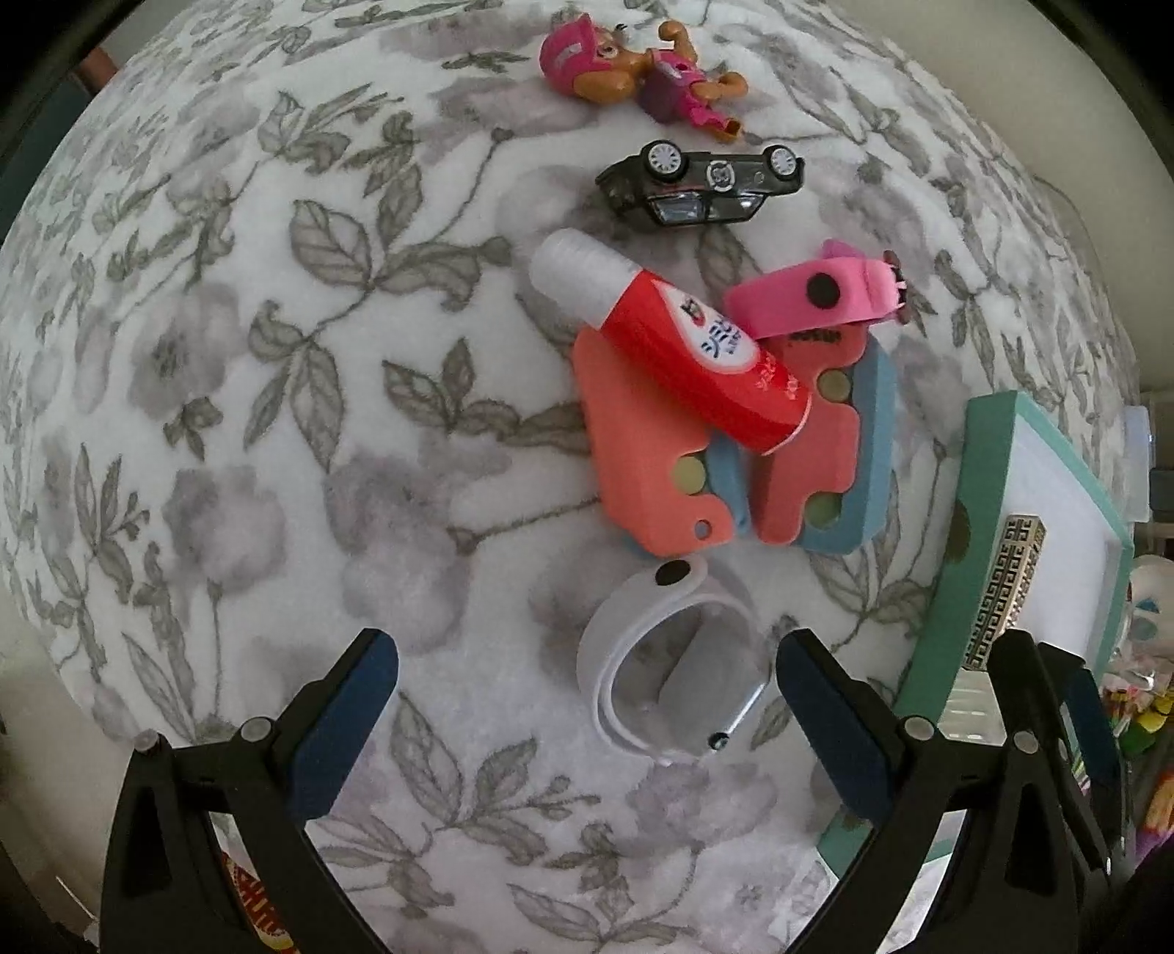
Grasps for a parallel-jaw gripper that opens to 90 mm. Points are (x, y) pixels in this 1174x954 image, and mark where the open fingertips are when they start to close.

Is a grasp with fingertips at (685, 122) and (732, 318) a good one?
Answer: No

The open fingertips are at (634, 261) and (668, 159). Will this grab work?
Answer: Yes

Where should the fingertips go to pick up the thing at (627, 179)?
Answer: [[587, 225], [802, 198]]

